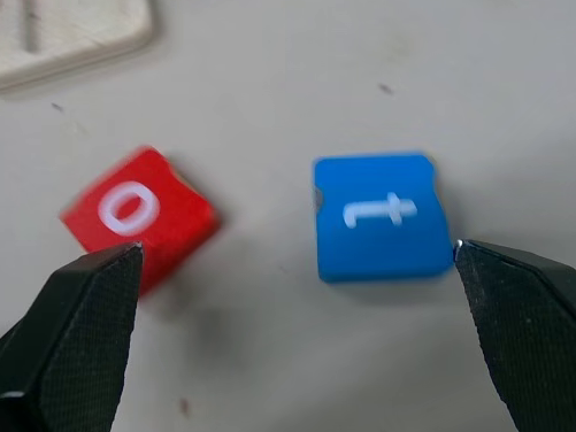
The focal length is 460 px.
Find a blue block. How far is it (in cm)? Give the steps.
Pixel: (381, 218)
Opposite edges: (316, 220), (444, 213)
Size in pixels = √((444 - 316)² + (220 - 213)²) = 128 px
Real size ≈ 3.0 cm
Distance = focal length × real size / size in pixels = 460 × 3.0 / 128 = 10.8 cm
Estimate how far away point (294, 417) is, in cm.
10.3
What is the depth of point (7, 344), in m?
0.063
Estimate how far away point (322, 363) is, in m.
0.108
